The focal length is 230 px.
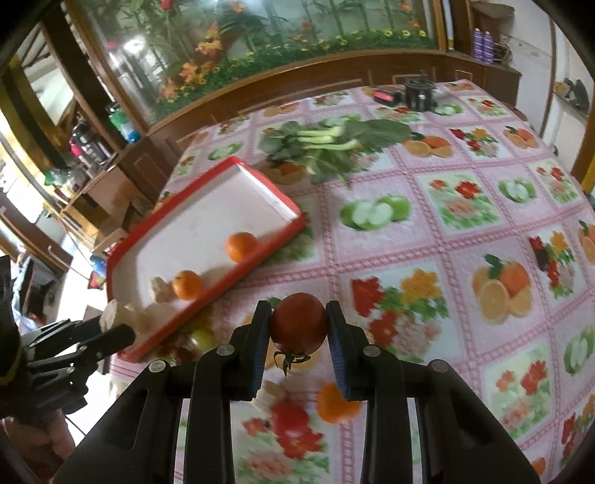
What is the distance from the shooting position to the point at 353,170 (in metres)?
0.298

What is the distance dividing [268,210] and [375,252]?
14.9 cm

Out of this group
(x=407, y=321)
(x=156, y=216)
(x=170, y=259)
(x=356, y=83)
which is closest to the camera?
(x=407, y=321)

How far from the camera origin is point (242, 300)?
0.240 meters

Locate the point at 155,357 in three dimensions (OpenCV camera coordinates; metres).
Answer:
(-0.174, 0.136, 0.221)

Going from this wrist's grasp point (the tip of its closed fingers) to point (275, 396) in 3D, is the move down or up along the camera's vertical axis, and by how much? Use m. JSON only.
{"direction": "down", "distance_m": 0.086}

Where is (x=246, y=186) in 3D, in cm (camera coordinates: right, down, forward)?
(-7.6, -9.5, 33.8)

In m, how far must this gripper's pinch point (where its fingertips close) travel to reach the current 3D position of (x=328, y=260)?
0.116

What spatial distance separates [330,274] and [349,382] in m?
0.164

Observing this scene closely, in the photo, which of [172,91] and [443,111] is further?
[172,91]

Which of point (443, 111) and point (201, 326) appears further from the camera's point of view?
point (443, 111)

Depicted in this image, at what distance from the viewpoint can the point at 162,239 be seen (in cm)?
32.3

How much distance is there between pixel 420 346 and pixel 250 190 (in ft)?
0.968

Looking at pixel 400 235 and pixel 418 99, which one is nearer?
pixel 400 235

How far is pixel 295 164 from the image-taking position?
1.113 ft

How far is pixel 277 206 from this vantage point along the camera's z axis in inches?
11.69

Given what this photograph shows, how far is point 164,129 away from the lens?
3.281 ft

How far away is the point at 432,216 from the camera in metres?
0.227

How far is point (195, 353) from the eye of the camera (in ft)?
0.716

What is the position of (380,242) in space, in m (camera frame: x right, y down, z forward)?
(0.090, -0.007, 0.230)

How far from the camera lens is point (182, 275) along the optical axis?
23.4 centimetres

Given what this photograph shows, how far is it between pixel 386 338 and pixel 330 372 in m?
0.057

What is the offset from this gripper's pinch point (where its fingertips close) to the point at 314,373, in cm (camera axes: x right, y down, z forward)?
(1.6, 7.4, 5.2)

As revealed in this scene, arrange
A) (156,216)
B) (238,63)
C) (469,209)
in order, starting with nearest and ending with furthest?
1. (469,209)
2. (156,216)
3. (238,63)

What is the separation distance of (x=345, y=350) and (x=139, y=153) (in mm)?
1453

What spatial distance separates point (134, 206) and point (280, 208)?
1.354m

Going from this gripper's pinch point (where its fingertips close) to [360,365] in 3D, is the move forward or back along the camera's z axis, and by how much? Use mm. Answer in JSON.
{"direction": "back", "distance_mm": 57}
